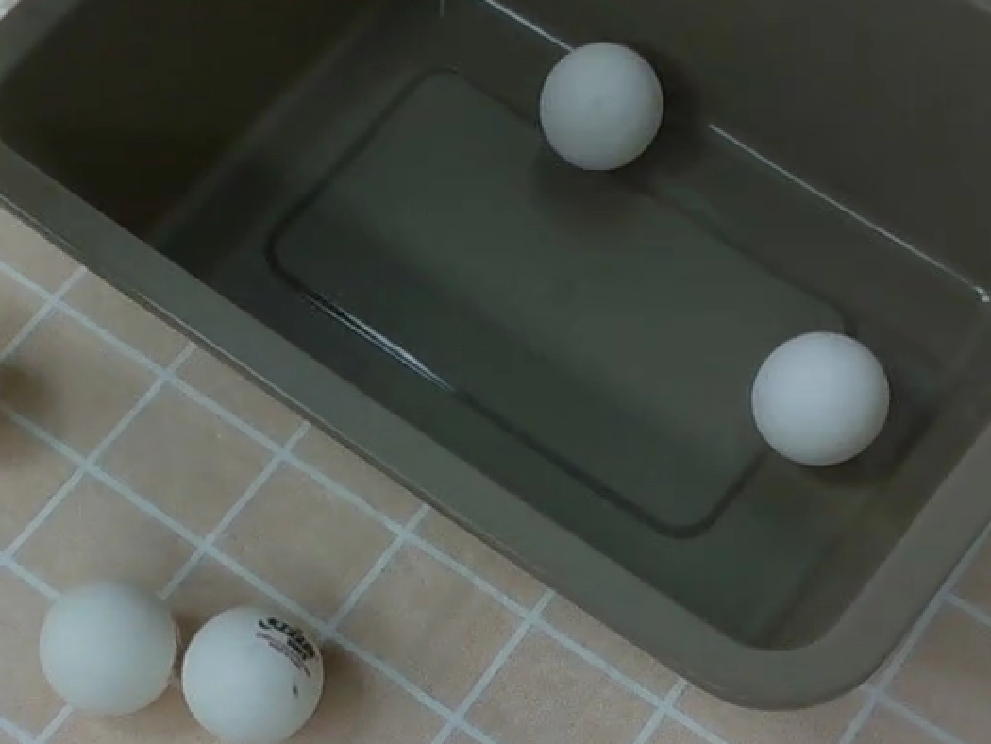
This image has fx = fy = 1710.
### Taking min over x of the image's centre point and the white table tennis ball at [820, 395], which would be picked, the centre or the object?
[1] the object
[2] the centre
2

### Is a leftward sweep from the image centre the one that risks meeting the white table tennis ball?
[1] no
[2] yes
1

